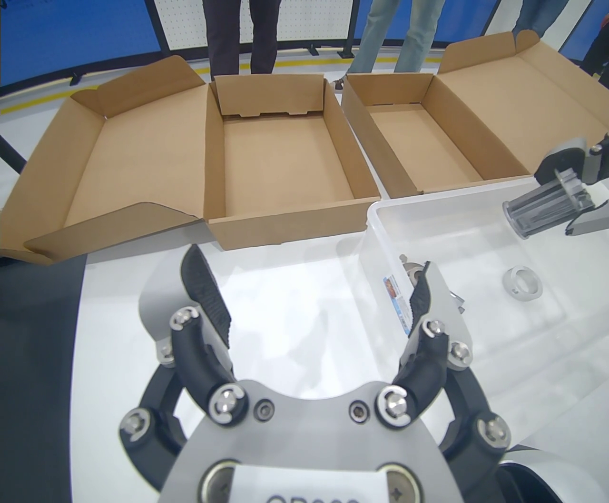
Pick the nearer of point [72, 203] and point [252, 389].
point [252, 389]
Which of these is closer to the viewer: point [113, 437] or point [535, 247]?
point [113, 437]
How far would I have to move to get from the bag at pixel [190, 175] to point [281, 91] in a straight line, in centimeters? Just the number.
No bag in this image
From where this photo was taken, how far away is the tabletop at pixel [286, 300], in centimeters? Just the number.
28.8
